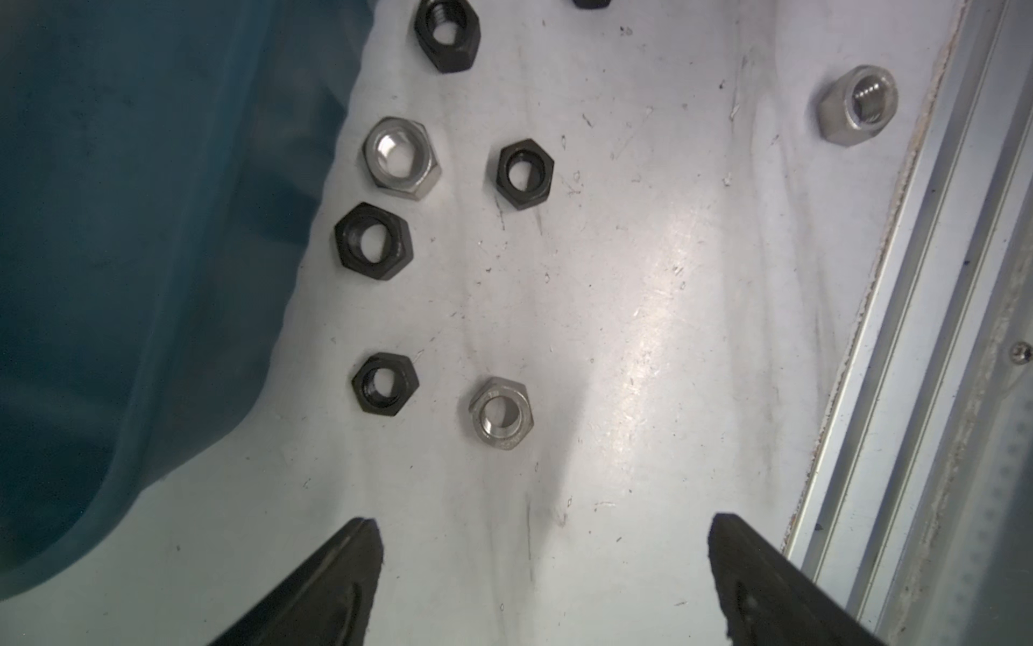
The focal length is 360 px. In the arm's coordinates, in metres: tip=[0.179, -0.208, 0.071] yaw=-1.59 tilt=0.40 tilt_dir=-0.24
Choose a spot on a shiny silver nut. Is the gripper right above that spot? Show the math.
Shiny silver nut: at (500, 407)
Spot straight below the gripper: (517, 446)
Gap right in the image: about -0.007 m
Gap up in the image: about 0.014 m
Image right, in the arm's axes = (cos(yaw), sin(yaw)) = (cos(-1.59), sin(-1.59)) = (-0.019, -1.000)
Image up, in the arm's axes = (-sin(yaw), cos(yaw)) = (1.000, -0.019)
Move = gap right * image right + gap up * image up = -0.007 * (-0.019, -1.000) + 0.014 * (1.000, -0.019) = (0.014, 0.007) m
Target = tip + move = (0.179, -0.208) + (0.014, 0.007) = (0.193, -0.201) m
Length of the move = sqrt(0.014^2 + 0.007^2) = 0.016 m
Lined up (within 0.02 m)? 0.016 < 0.02, so yes
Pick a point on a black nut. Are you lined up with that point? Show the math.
Black nut: at (363, 216)
Spot straight below the gripper: (517, 446)
Gap right in the image: about -0.055 m
Gap up in the image: about 0.084 m
Image right, in the arm's axes = (cos(yaw), sin(yaw)) = (cos(-1.59), sin(-1.59)) = (-0.019, -1.000)
Image up, in the arm's axes = (-sin(yaw), cos(yaw)) = (1.000, -0.019)
Move = gap right * image right + gap up * image up = -0.055 * (-0.019, -1.000) + 0.084 * (1.000, -0.019) = (0.085, 0.053) m
Target = tip + move = (0.179, -0.208) + (0.085, 0.053) = (0.264, -0.155) m
Length of the move = sqrt(0.085^2 + 0.053^2) = 0.100 m
Lined up (within 0.02 m)? 0.100 >= 0.02, so no
